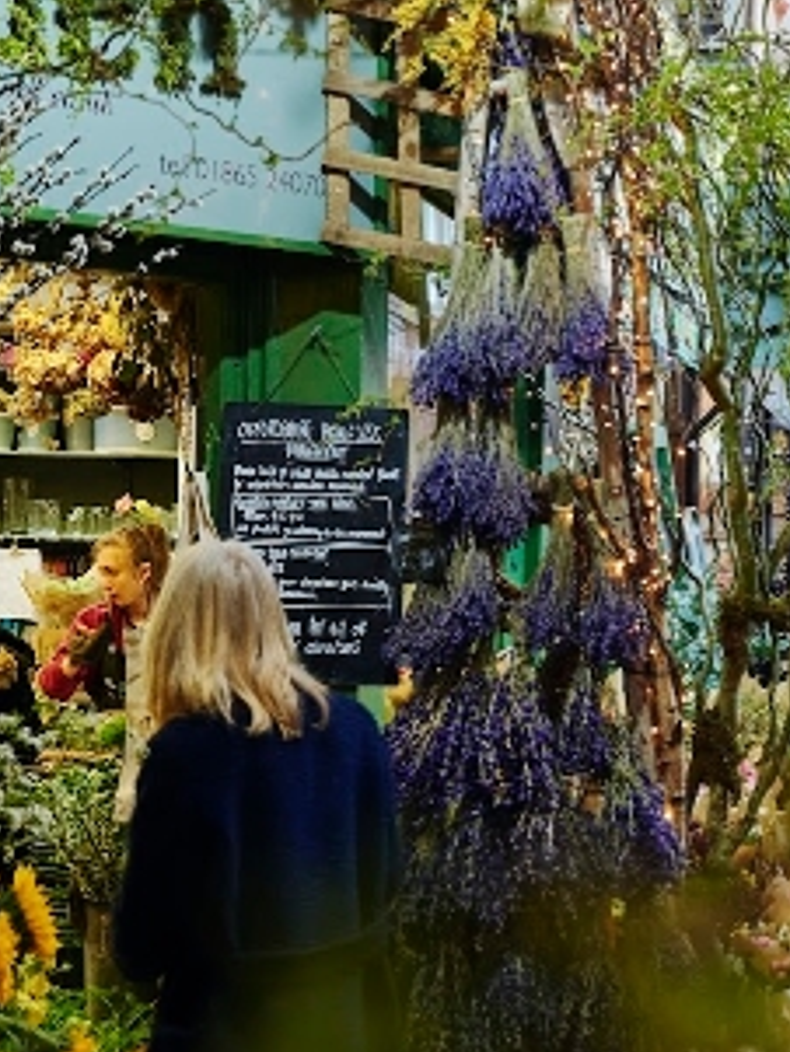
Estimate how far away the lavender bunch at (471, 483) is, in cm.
535.5
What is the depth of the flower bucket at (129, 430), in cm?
1211.7
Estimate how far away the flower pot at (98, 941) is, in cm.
665.6
